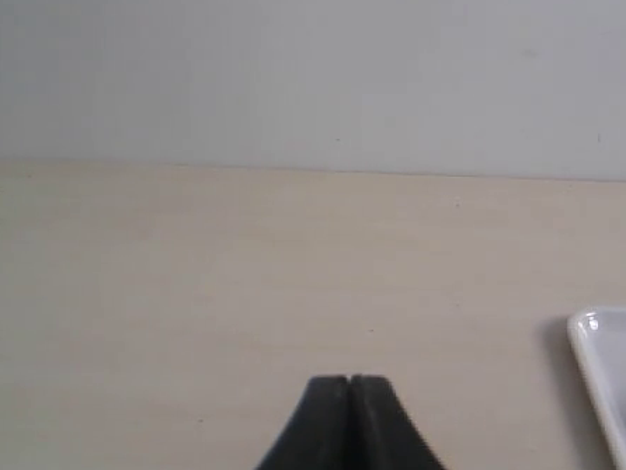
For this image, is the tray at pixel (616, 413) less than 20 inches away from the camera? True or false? True
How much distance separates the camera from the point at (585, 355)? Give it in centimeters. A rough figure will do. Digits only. 42
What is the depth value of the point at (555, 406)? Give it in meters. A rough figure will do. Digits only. 0.40
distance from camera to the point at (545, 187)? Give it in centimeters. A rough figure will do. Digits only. 66
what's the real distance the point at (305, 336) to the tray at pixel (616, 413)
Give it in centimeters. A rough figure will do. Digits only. 19
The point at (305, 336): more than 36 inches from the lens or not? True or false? False
